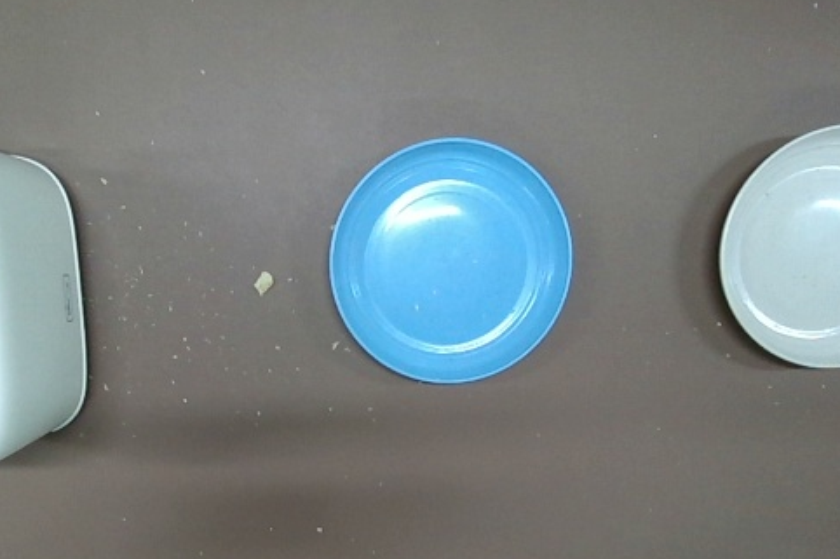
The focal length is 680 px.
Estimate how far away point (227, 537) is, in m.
0.61
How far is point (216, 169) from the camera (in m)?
0.56
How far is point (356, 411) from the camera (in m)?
0.59
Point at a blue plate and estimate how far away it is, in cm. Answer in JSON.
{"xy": [450, 258], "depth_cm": 56.2}
